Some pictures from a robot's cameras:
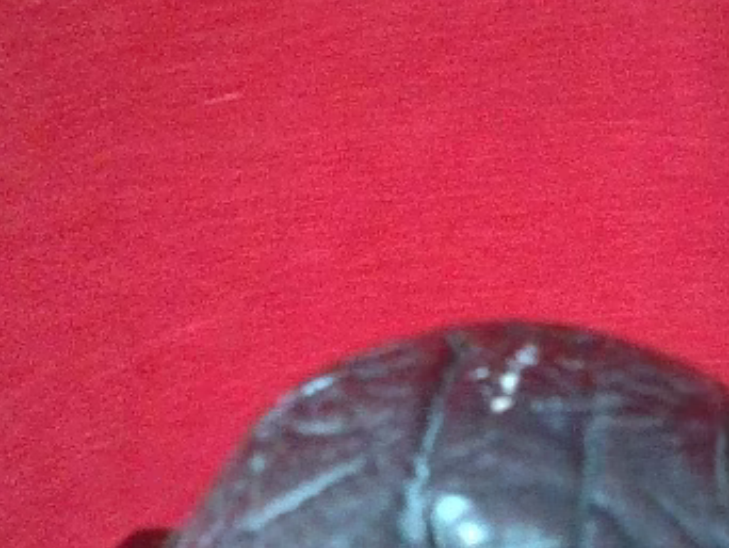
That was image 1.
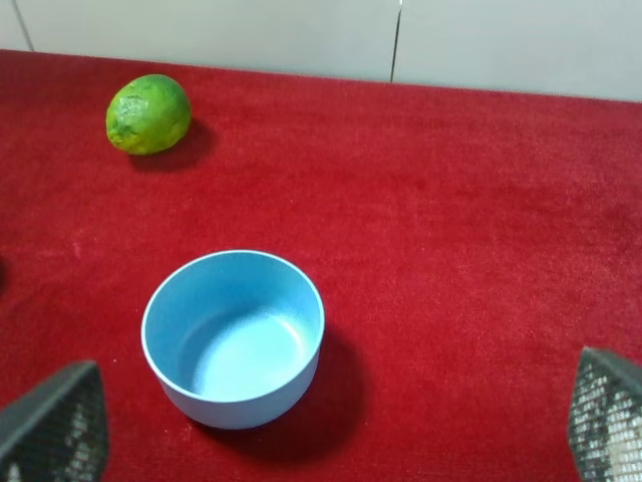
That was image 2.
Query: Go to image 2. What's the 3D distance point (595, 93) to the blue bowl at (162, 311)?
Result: ~20.9 inches
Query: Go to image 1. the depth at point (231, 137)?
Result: ~11.6 inches
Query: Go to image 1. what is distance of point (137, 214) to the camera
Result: ~12.0 inches
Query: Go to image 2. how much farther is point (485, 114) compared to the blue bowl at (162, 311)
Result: ~9.0 inches
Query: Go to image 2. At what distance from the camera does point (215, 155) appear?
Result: ~22.8 inches
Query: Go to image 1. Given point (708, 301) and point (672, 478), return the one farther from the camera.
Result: point (708, 301)
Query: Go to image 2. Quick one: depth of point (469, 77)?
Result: ~26.8 inches
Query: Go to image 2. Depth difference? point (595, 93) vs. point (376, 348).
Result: ~9.3 inches
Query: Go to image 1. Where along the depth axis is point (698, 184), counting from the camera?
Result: ~10.7 inches
